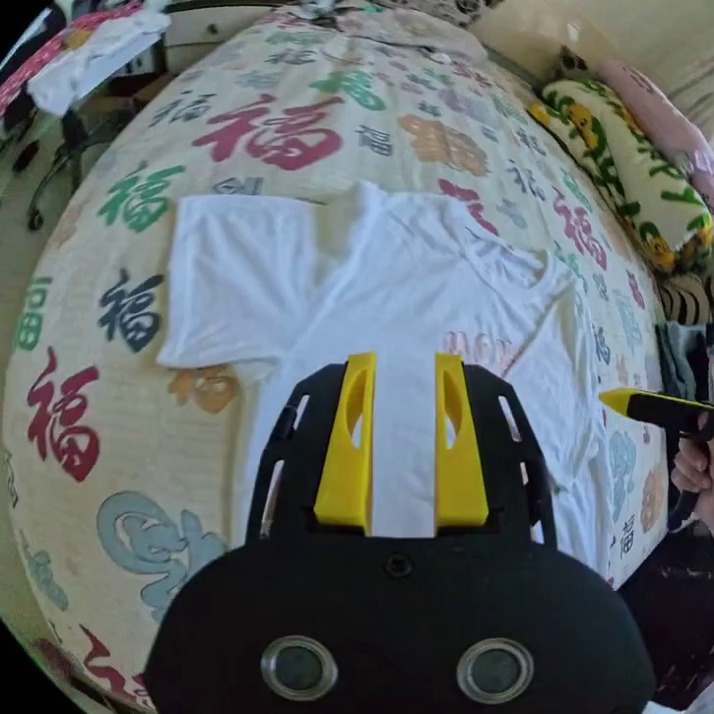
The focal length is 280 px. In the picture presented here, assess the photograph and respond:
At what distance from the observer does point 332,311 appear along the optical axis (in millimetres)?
260

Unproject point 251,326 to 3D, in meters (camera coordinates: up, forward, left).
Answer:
(0.026, 0.236, 0.093)

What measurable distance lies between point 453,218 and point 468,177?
0.436 feet

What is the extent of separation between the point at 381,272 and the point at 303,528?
26.3cm

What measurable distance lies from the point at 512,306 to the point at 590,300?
23.7 cm

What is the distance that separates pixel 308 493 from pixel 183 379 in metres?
0.200

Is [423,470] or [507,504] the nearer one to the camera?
[507,504]

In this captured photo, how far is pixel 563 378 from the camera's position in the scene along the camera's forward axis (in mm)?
318

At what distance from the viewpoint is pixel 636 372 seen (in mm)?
397

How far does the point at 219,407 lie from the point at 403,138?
1.494ft

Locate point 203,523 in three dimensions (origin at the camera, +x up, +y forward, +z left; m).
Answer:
(-0.136, 0.191, 0.134)

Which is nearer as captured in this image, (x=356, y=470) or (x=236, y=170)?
(x=356, y=470)

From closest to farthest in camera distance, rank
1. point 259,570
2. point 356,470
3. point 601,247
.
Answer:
point 259,570
point 356,470
point 601,247

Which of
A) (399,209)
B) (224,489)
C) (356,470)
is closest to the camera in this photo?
(356,470)

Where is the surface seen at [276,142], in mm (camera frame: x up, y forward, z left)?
(274, 291, 117)

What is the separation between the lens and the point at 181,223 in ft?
0.760

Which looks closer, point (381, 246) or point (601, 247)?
point (381, 246)

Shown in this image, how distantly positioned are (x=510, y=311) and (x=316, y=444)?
32.7 cm

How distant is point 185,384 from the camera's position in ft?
0.703

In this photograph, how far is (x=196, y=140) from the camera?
269mm

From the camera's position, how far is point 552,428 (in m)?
0.294

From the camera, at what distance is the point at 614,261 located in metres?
0.483

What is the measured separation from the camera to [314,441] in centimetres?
8.2
